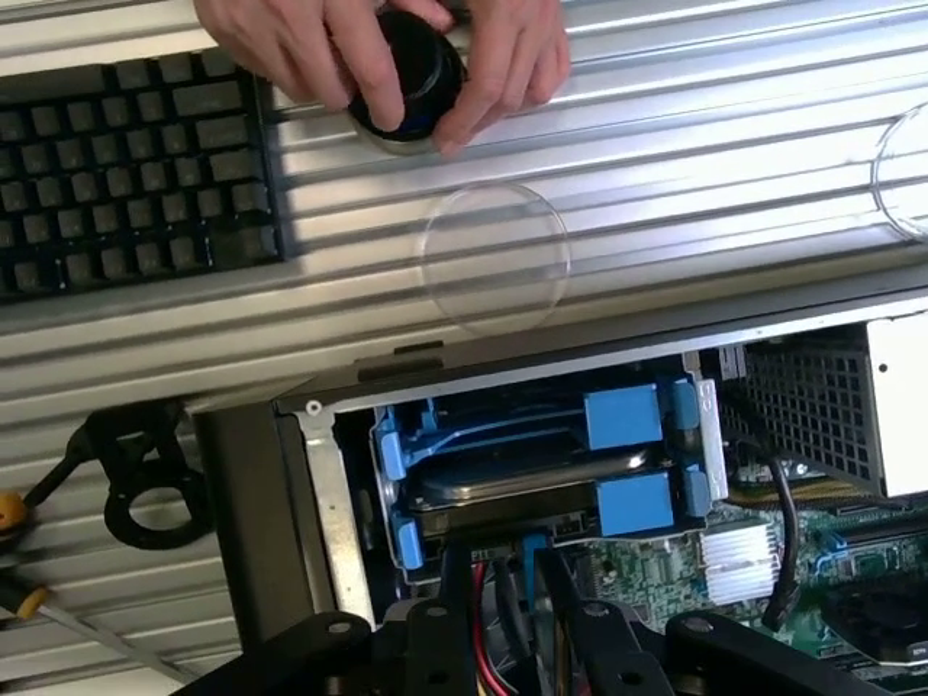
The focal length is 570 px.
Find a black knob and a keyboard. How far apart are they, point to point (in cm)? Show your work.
Black knob: at (429, 65), depth ≈ 29.6 cm
Keyboard: at (137, 173), depth ≈ 31.6 cm
Difference in the image plane ≈ 17.2 cm
Depth difference = 31.6 - 29.6 = 2.0 cm
Straight-line distance = √(difference in the image plane² + depth difference²) = √(17.2² + 2.0²) = 17.3 cm
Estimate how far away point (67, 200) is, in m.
0.31
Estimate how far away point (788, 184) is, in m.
0.36
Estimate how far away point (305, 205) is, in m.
0.35
